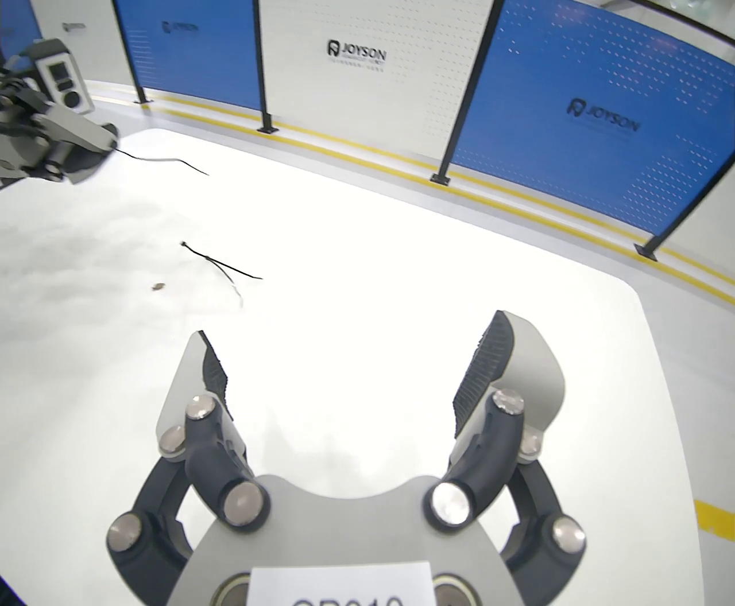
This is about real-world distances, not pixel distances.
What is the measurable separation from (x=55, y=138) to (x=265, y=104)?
7.449 ft

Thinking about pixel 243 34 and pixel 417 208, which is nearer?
pixel 417 208

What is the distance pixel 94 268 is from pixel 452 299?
424 millimetres

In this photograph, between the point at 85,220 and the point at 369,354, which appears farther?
the point at 85,220

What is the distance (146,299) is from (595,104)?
2175 mm

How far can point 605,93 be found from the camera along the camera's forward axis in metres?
1.291

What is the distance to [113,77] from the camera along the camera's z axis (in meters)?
2.255

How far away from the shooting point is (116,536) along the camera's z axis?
61 millimetres

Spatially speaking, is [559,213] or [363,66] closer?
[363,66]

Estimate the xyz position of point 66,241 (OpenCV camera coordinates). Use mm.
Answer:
(-356, -79, 340)

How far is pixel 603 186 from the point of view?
1.601 m

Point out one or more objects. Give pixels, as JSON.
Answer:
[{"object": "held zip tie", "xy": [156, 159]}]

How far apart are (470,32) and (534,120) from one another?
59.8cm

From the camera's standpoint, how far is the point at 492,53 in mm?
1368

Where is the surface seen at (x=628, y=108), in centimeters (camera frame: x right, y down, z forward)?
(150.6, -104.9, 128.9)

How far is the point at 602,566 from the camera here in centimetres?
18.1

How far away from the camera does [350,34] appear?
151.9cm

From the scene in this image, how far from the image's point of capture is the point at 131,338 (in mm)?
266
